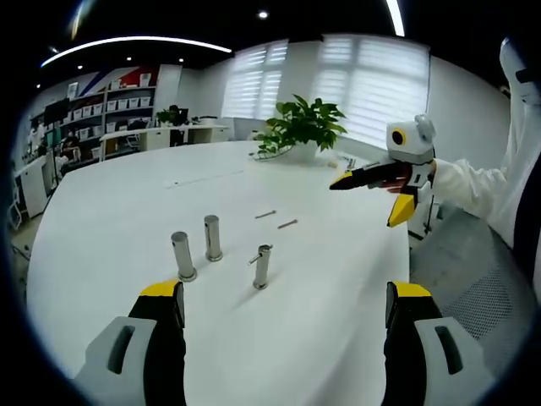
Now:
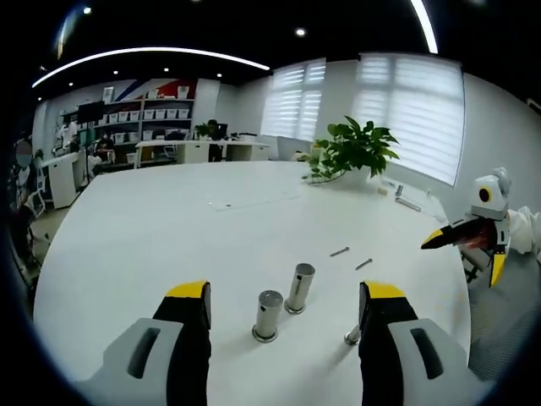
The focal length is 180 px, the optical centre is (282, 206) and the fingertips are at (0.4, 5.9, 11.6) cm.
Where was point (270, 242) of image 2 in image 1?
[208, 209]
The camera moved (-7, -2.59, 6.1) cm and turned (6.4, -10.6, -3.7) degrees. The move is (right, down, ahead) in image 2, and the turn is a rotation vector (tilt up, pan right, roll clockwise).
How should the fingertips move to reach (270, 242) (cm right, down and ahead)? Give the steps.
Same point in image 1: (208, 209)
Lens distortion: too large to triangulate
Estimated depth ≈ 31.9 cm
Right of the camera = (x - centre x) × depth / focal length = (270 - 282) × 31.9 / 180 = -2.1 cm
Down from the camera = (y - centre y) × depth / focal length = (242 - 206) × 31.9 / 180 = 6.4 cm
Offset = (right, down, depth) - fingertips = (-2.1, 6.4, 31.9) - (0.4, 5.9, 11.6) = (-2.5, 0.5, 20.3) cm
Between the fingers? no
